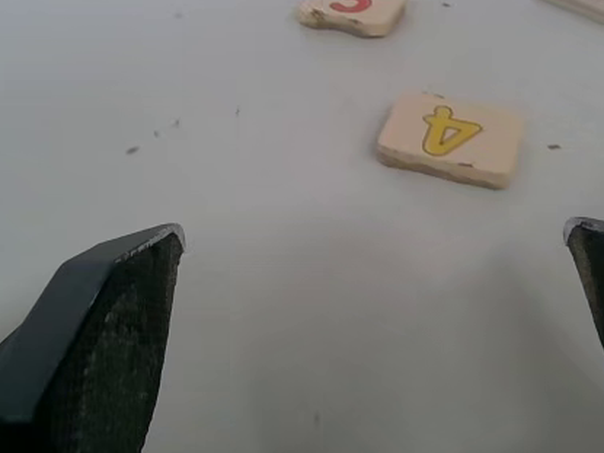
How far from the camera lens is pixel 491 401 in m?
0.105

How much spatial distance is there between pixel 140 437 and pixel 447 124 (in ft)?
0.350

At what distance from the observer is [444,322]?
11.6 centimetres

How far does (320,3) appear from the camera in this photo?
20.2 cm

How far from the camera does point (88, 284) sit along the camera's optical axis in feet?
0.235

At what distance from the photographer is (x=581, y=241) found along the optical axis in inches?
3.66

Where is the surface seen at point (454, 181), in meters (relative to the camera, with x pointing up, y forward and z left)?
(0.011, 0.143, -0.039)

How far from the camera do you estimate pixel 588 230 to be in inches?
3.58

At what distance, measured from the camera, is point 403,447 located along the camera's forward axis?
10.0cm

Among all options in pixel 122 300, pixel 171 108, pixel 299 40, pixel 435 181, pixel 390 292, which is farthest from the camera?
pixel 299 40

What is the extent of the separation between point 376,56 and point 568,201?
0.081 meters

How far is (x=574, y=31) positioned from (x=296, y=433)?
0.164 meters

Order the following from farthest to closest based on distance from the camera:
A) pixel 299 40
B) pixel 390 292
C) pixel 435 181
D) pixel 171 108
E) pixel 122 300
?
pixel 299 40 → pixel 171 108 → pixel 435 181 → pixel 390 292 → pixel 122 300

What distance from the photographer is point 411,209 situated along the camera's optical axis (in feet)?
0.453

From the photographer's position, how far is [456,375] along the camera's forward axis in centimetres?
10.8

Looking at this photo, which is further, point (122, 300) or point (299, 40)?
point (299, 40)

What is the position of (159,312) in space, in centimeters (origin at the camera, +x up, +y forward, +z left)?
(-1.3, 9.1, 2.2)

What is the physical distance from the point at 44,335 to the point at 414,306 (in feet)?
0.246

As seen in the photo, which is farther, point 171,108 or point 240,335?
point 171,108

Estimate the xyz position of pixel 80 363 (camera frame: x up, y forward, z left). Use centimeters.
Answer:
(-1.5, 6.5, 2.4)

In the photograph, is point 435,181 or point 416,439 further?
point 435,181

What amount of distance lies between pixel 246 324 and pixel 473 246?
53mm
